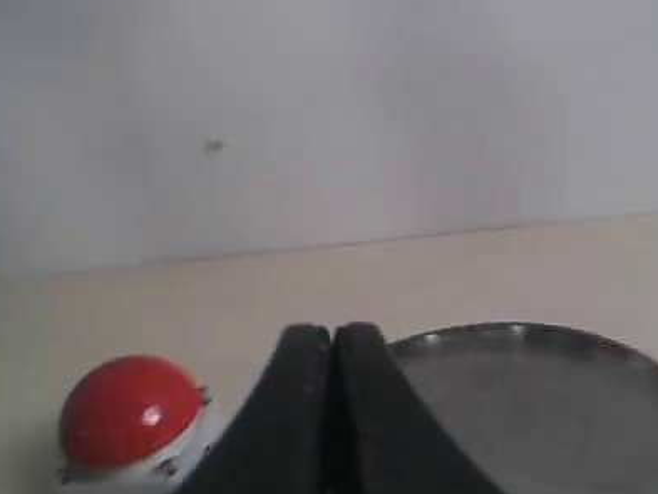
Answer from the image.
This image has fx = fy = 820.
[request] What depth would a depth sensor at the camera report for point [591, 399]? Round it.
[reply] 52 cm.
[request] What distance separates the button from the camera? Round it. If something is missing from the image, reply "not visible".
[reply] 50 cm.
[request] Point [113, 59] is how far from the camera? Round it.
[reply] 77 cm.
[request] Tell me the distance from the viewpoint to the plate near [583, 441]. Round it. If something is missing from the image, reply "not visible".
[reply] 49 cm.
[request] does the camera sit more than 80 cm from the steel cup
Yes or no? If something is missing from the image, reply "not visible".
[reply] not visible
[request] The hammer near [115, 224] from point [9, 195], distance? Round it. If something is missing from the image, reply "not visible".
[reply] not visible
